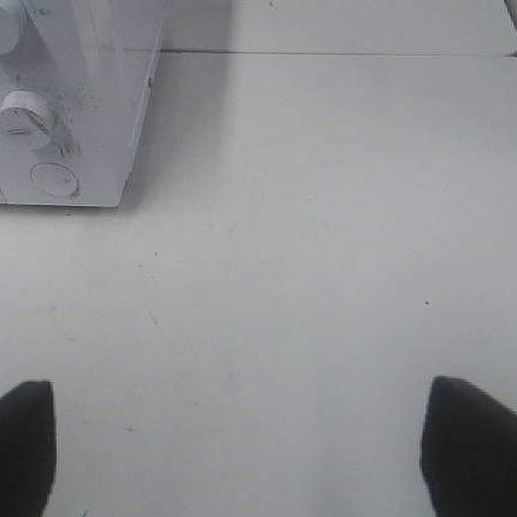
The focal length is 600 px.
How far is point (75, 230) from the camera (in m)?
0.491
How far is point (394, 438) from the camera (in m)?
0.384
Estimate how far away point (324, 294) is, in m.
0.453
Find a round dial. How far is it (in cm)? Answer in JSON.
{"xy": [27, 115], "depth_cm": 39.2}
